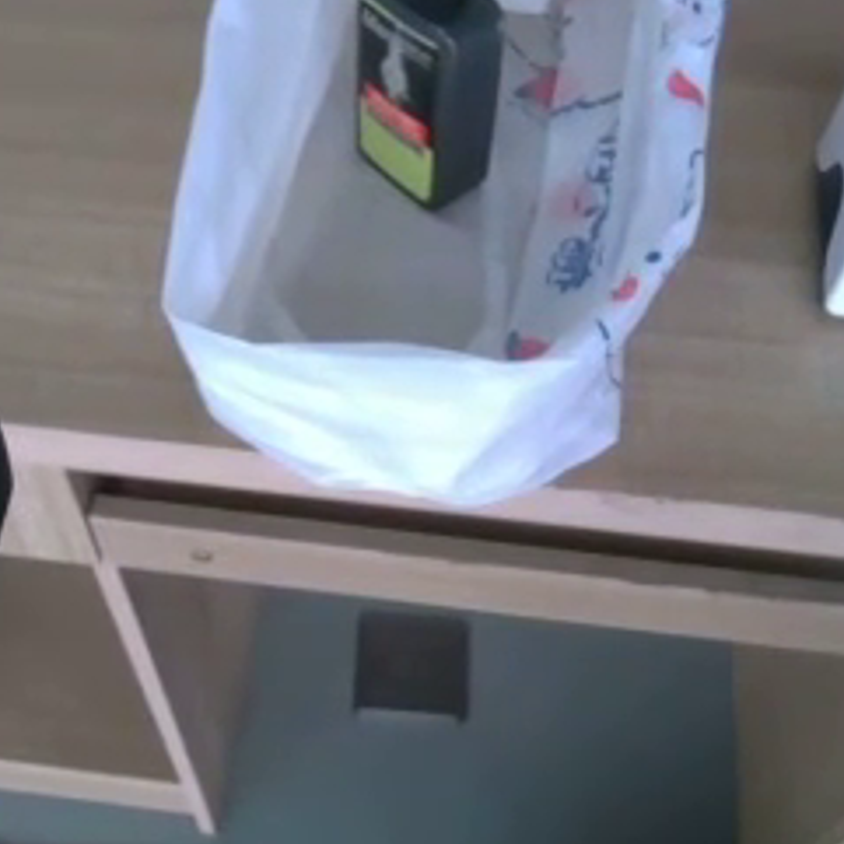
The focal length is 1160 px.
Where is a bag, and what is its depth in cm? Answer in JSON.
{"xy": [414, 386], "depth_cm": 36.7}
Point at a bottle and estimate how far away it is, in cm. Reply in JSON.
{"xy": [429, 19], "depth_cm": 44.7}
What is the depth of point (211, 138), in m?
0.40
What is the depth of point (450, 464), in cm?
39.5
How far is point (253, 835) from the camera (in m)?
1.06
